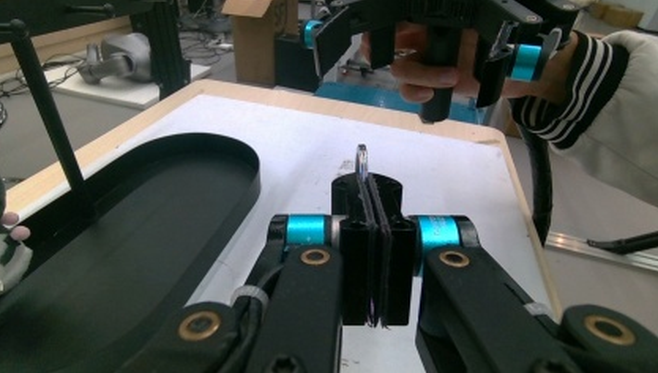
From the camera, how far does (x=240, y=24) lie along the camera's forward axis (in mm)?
2086

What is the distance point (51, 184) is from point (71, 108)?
1823mm

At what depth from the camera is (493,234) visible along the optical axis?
1.184 feet

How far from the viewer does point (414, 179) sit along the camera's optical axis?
16.96 inches

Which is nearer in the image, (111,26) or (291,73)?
(291,73)

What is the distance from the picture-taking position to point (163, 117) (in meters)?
0.543

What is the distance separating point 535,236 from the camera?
362 millimetres

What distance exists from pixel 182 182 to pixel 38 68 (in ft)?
0.560

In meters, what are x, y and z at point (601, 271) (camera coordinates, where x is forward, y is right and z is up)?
(1.262, 1.015, -0.314)

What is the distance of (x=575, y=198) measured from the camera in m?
1.627

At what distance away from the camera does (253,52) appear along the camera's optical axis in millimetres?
2186

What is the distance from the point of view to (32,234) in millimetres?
284

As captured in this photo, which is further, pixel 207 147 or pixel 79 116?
pixel 79 116

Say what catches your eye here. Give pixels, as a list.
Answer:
- ring (360, 162)

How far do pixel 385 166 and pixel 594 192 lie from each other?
1.757 meters

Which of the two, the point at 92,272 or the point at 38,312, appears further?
the point at 92,272

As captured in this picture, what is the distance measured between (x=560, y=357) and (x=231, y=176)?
38.9 centimetres

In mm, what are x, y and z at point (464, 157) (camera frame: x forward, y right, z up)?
(489, 195, 42)
